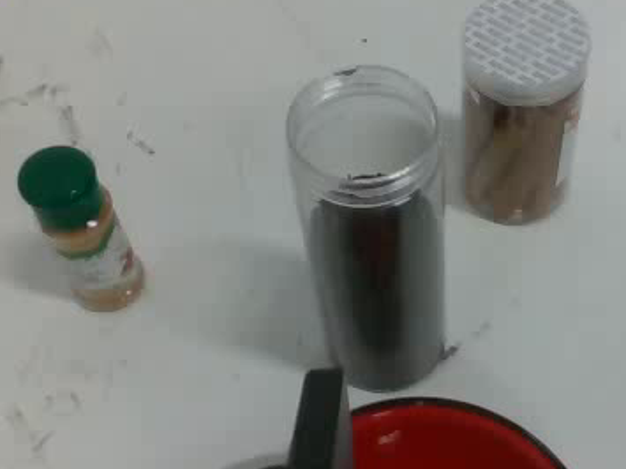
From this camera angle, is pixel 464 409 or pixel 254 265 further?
pixel 254 265

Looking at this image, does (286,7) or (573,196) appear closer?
(573,196)

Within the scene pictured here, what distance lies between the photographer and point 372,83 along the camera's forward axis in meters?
0.434

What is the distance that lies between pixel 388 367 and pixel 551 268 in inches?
4.63

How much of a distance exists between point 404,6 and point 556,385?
290 millimetres

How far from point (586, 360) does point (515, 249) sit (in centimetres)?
7.8

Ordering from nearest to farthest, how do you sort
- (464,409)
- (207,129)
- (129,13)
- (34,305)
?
(464,409), (34,305), (207,129), (129,13)

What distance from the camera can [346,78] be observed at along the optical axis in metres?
0.436

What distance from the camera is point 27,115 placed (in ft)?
2.235

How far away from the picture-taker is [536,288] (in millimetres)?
575

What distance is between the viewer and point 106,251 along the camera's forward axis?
55.5 centimetres

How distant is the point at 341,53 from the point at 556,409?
27.7cm

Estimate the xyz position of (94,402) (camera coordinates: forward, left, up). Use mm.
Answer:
(564, 112, -87)

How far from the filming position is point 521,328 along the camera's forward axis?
0.562m

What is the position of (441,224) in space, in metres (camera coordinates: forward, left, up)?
(0.465, -0.056, 0.004)

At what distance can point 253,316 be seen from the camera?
58.3 cm

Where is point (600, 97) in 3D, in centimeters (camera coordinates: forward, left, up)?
(64.6, -17.6, 8.4)

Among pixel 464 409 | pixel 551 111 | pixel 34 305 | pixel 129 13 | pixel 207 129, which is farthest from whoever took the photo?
pixel 129 13

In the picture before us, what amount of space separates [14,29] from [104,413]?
0.293 metres

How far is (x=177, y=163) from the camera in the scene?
649mm

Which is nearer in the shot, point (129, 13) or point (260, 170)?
point (260, 170)

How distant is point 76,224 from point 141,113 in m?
0.160

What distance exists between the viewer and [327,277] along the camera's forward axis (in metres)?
0.473
